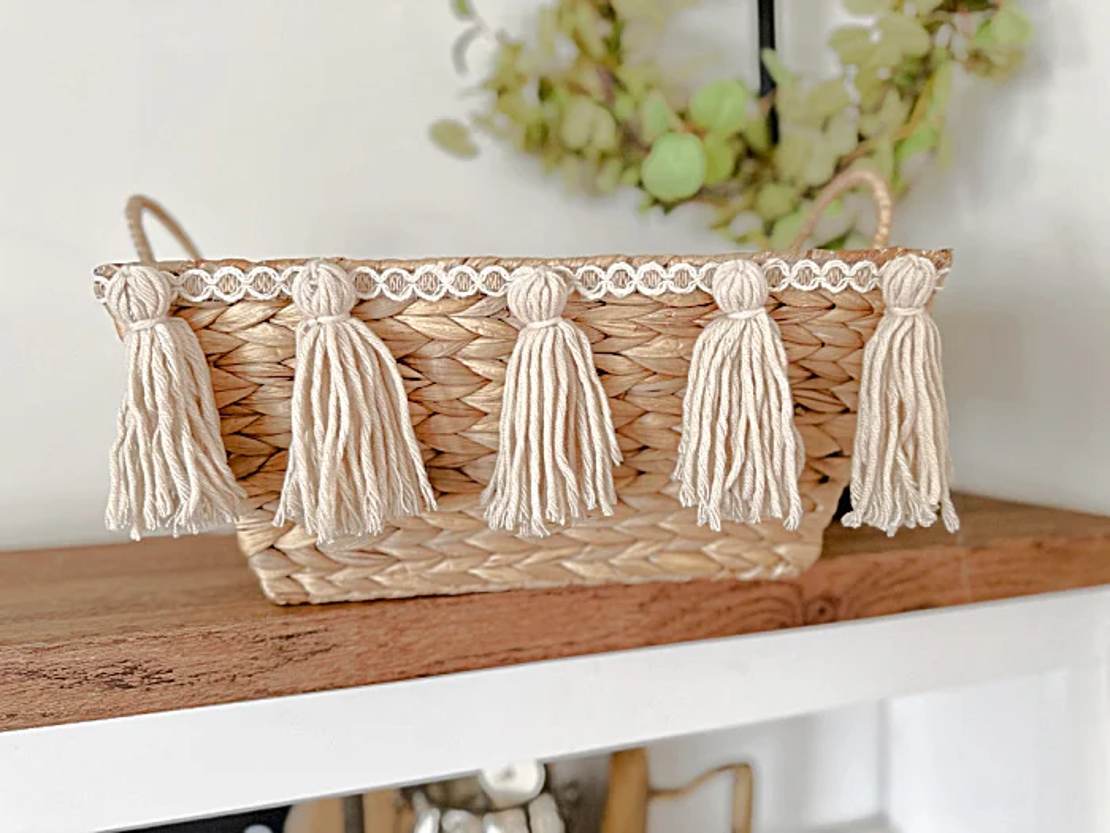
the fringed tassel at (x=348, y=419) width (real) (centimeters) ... 4.1
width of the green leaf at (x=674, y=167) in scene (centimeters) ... 3.7
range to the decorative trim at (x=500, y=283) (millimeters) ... 471
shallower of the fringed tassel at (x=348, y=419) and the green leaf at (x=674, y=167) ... fringed tassel
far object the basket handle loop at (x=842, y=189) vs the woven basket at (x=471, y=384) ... basket handle loop
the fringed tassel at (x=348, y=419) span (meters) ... 0.098
